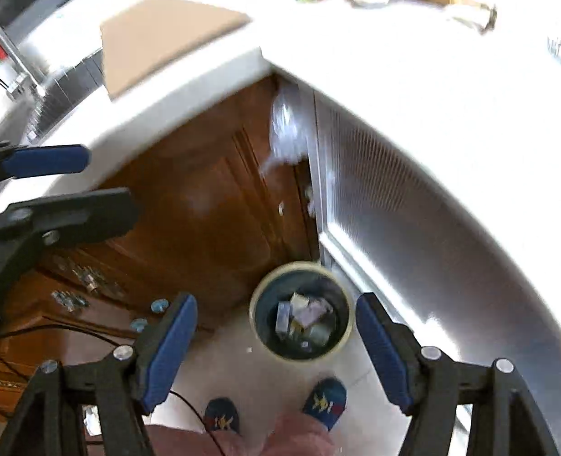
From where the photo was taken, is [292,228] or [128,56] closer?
[128,56]

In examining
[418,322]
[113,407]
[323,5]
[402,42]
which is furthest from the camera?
[418,322]

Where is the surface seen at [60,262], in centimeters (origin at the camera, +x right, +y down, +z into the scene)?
(-27.7, 4.5, 27.0)

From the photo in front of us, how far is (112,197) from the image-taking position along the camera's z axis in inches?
3.55

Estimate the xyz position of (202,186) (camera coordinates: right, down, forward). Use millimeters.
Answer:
(-97, -51, 335)

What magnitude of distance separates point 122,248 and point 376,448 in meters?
0.860

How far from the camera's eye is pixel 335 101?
16.7 cm

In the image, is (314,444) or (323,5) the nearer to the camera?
(323,5)

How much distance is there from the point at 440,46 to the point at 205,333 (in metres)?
0.854

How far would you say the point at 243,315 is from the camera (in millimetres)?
844

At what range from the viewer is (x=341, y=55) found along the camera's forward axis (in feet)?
0.624

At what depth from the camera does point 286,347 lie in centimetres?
72.5

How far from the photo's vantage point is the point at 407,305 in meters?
0.370

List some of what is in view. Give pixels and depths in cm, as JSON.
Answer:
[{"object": "wooden cabinet door", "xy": [207, 210], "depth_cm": 37.8}, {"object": "trash bin", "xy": [303, 312], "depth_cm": 77.1}]

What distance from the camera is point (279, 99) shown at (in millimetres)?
280

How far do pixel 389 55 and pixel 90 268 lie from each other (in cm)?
41.8

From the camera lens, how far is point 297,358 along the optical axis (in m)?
0.615

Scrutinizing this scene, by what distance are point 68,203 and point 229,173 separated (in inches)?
10.91
